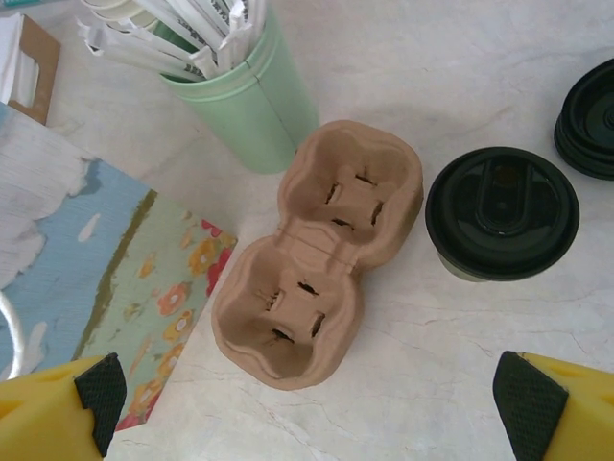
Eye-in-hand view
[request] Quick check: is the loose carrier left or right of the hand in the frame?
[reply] Right
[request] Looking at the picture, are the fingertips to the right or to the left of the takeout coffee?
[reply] Left
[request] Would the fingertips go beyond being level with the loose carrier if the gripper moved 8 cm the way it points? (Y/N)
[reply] N
